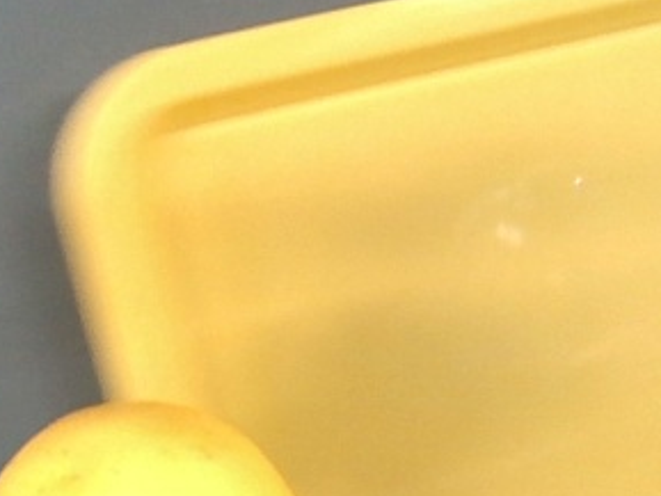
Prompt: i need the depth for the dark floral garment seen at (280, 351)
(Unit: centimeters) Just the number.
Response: can't see any dark floral garment

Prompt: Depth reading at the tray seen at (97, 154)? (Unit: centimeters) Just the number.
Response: 24.8

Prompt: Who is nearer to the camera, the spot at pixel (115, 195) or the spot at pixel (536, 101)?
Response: spot at pixel (115, 195)

